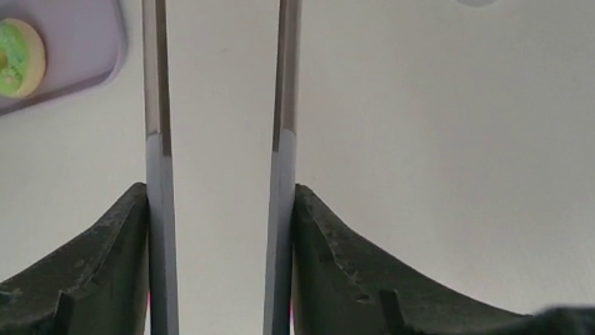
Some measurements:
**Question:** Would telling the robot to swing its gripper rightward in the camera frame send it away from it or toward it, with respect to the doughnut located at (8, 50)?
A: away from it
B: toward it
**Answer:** A

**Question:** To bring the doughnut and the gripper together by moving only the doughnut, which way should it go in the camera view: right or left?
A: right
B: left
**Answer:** A

